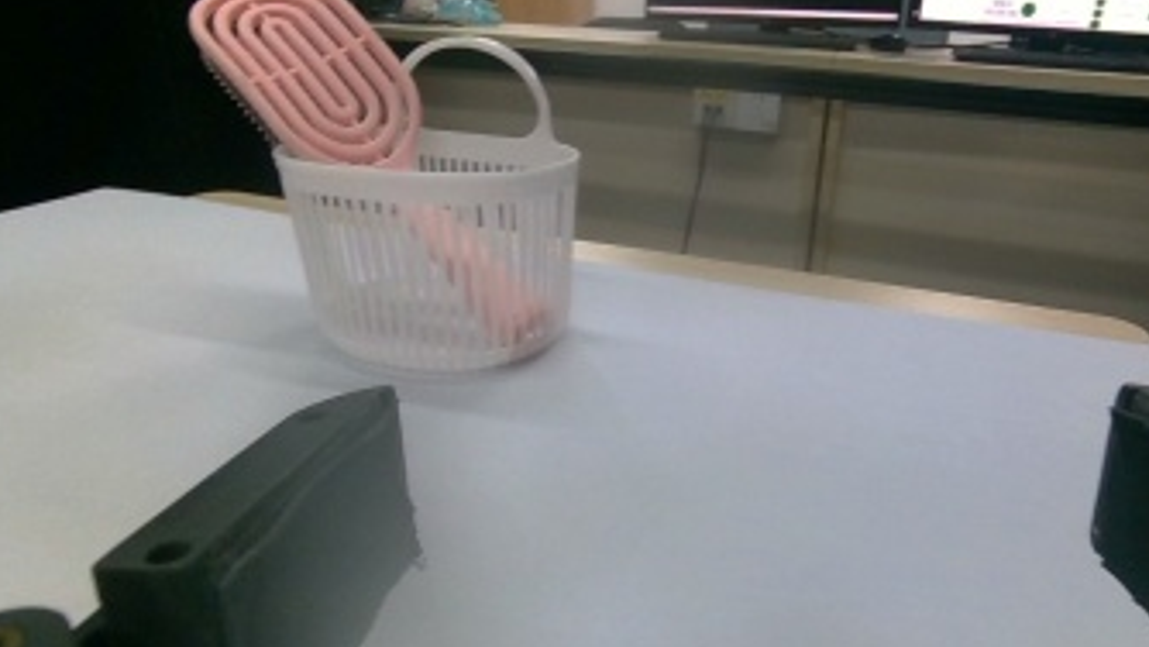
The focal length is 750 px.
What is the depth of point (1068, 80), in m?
1.21
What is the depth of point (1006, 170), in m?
1.38
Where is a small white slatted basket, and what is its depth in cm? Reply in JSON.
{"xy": [428, 263], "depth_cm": 31.7}
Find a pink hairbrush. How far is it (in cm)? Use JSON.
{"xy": [307, 63], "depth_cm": 35.7}
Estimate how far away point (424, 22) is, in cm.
195.8
